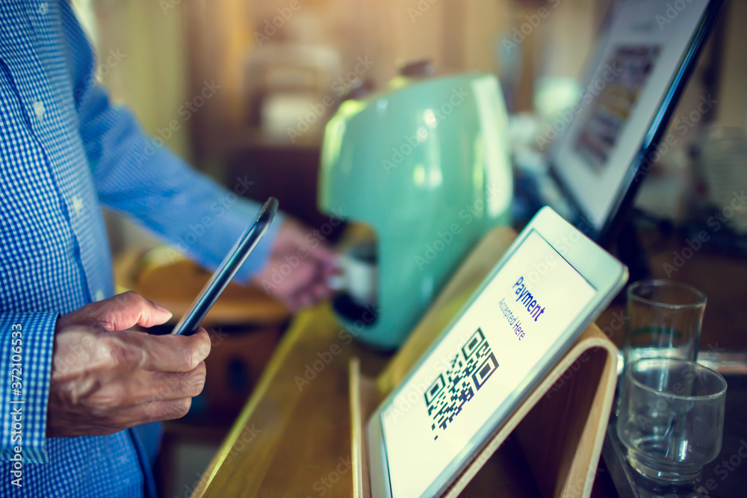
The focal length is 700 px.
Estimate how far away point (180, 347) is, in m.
0.492
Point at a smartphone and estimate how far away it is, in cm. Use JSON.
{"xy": [228, 269], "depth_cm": 50.4}
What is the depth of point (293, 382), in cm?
74.0
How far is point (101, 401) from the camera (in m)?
0.471
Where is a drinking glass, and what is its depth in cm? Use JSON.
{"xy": [671, 417], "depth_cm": 50.6}
